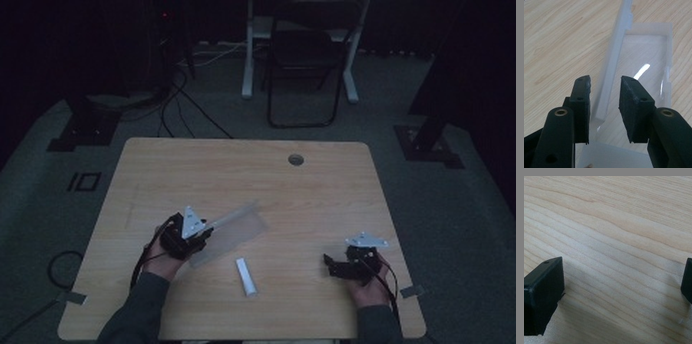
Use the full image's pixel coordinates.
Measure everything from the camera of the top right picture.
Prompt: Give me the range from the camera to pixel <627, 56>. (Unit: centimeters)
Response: about 21.3 centimeters

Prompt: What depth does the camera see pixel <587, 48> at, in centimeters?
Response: about 23.1 centimeters

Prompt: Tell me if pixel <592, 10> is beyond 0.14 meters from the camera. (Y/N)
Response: Y

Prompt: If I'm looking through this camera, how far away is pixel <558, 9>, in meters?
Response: about 0.302 meters

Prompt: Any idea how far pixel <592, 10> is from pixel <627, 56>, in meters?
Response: about 0.135 meters

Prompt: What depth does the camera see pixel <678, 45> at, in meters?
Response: about 0.213 meters

